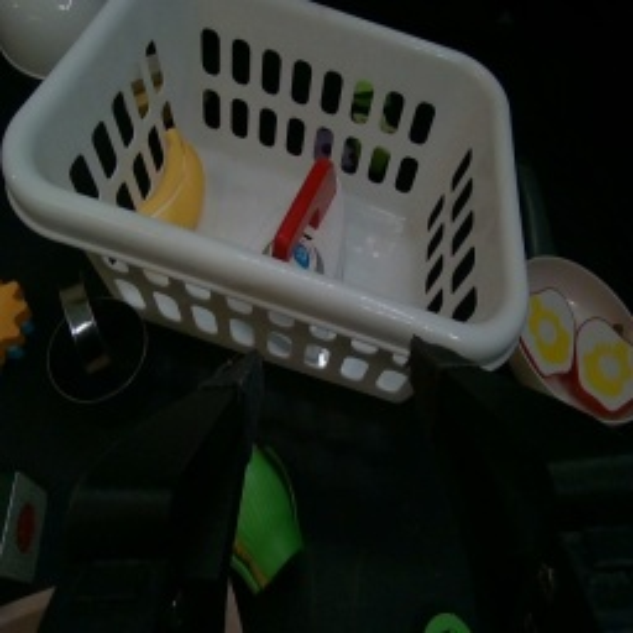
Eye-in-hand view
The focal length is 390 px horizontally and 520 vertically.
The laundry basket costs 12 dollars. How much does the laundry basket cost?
12 dollars
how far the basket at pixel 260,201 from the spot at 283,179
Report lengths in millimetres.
30 millimetres
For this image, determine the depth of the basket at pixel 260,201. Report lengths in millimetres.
356 millimetres
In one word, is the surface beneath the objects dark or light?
Dark
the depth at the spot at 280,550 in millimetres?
205 millimetres
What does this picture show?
A robot gripper's dark jaws reach toward a white plastic basket holding a toy banana and an item with a red handle-like part, with other objects scattered around it.
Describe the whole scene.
A white basket with slotted sides stands on a dark surface, with a yellow banana and a white and red item inside. To its right is a pale dish holding red pieces with white and yellow tops, and to its left is a round, dark, lid-like object with a shiny handle. Two black gripper jaws come in from the bottom, with a green leaf-like object between them.
